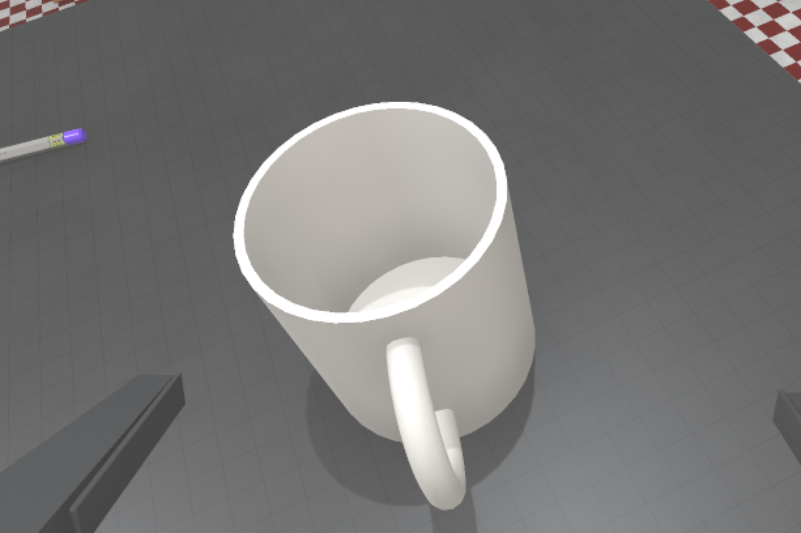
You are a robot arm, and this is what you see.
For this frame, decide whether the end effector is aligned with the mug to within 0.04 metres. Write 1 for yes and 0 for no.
0
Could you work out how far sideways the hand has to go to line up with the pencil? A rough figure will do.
0.25 metres left
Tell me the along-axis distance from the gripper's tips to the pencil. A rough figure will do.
0.26 metres
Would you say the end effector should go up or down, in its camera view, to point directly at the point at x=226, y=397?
down
